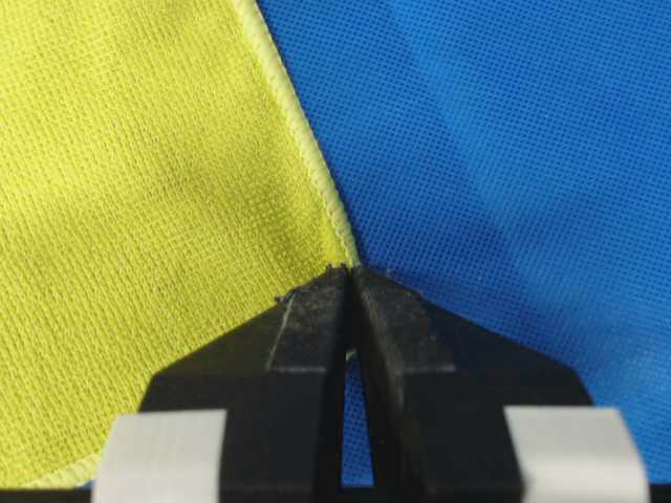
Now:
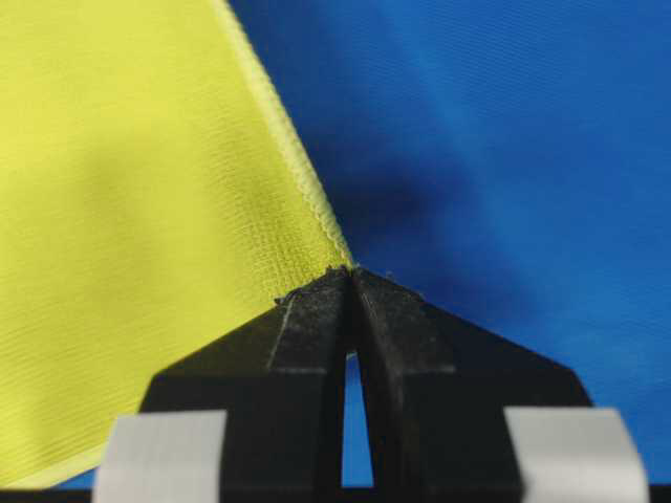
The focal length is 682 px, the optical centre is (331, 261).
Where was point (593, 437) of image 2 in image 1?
on the gripper
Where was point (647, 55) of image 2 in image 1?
out of view
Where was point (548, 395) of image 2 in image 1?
on the gripper
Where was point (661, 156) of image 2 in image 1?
out of view
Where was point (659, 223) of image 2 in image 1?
out of view
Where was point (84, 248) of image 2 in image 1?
out of view
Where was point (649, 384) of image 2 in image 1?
out of view
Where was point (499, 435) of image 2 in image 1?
on the gripper
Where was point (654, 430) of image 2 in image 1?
out of view
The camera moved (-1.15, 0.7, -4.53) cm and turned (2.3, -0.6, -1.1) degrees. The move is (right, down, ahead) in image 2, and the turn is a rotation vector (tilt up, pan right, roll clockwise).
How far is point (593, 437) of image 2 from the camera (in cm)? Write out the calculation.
In image 1: it moves with the camera, so can't triangulate
Depth by eye ≈ 7.2 cm
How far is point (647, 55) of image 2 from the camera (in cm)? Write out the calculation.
In image 1: out of view, so can't triangulate
Depth by eye ≈ 23.6 cm
